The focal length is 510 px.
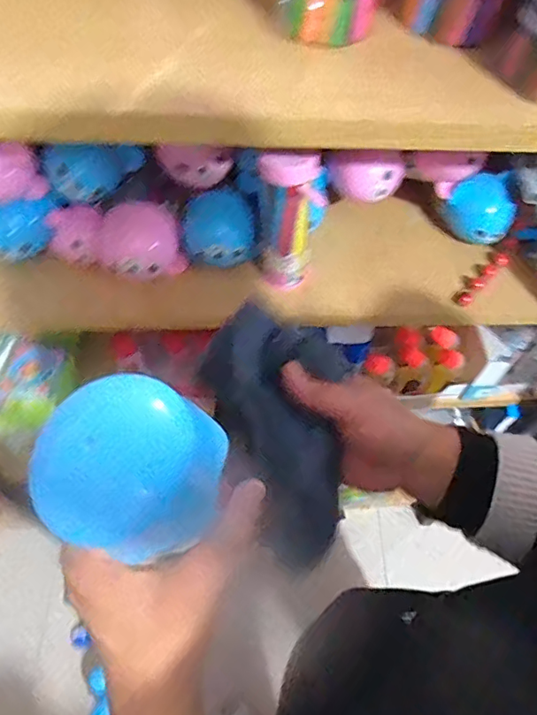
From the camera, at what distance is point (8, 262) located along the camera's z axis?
0.55 metres

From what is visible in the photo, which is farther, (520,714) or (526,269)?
(526,269)

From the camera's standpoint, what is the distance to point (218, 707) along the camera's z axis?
12.85 inches

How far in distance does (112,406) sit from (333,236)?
41.3 cm

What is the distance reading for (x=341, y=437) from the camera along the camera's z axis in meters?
0.33

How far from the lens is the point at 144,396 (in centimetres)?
24.0

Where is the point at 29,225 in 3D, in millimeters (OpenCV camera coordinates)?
(-239, -137, 531)

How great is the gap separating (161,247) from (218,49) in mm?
204

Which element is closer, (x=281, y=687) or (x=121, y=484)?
(x=121, y=484)

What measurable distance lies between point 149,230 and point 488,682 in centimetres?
46.0

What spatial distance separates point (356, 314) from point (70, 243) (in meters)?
0.31

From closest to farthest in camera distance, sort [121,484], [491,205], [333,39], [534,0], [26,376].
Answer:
1. [121,484]
2. [534,0]
3. [333,39]
4. [491,205]
5. [26,376]

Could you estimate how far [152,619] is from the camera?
0.874ft

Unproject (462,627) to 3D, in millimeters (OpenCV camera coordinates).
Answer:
(121, 164, 332)

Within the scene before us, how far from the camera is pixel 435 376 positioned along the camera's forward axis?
2.328 feet

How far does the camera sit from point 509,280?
54.7 cm

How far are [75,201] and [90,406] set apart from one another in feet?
1.18

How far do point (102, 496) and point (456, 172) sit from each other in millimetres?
476

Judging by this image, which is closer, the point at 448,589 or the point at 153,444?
the point at 153,444

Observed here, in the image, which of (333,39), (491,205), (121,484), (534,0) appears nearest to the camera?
(121,484)

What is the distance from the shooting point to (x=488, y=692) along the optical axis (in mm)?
317

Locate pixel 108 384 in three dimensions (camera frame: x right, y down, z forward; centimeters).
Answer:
(-6.9, 1.0, 23.5)

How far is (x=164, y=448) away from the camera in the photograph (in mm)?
242
